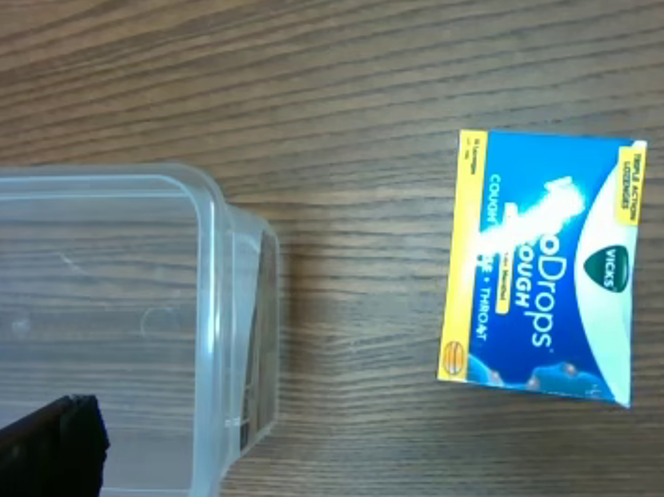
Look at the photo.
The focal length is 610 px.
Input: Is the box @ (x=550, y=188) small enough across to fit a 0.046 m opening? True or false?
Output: false
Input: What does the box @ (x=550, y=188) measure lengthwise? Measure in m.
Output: about 0.111 m
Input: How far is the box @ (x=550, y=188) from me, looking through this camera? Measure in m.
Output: about 0.266 m
